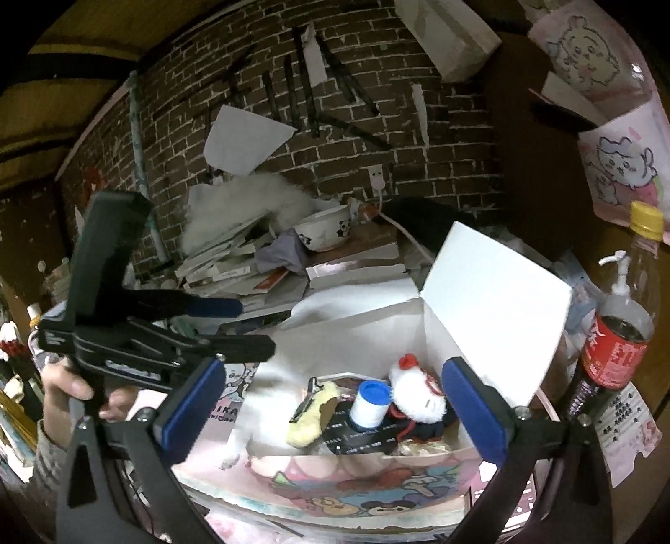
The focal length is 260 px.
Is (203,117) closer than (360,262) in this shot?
No

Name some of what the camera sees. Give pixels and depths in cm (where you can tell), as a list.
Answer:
- red tuft [408,361]: 21.5 cm
- white box [494,289]: 13.0 cm
- blue cap [374,390]: 19.0 cm
- yellow fuzzy pouch [312,419]: 17.4 cm
- grey cloth [285,251]: 47.9 cm
- pump bottle [620,272]

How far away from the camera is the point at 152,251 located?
2.929ft

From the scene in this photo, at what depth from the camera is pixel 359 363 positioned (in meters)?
0.254

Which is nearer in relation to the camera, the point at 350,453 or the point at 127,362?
the point at 127,362

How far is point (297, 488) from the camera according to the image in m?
0.119

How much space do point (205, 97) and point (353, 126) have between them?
51.7 cm

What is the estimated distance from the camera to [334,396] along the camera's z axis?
19.2 cm

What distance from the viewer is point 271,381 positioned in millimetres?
213

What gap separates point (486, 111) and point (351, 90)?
0.383 meters

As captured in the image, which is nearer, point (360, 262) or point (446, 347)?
point (446, 347)

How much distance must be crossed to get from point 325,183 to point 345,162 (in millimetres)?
83

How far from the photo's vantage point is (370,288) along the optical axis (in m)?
0.266

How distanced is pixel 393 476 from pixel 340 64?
82.8 cm

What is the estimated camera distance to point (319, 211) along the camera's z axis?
595mm

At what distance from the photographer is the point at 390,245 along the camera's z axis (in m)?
0.375

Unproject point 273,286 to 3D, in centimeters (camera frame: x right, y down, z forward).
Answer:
(-11.3, 0.6, 46.5)

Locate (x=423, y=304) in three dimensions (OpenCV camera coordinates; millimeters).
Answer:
(78, 19, 218)
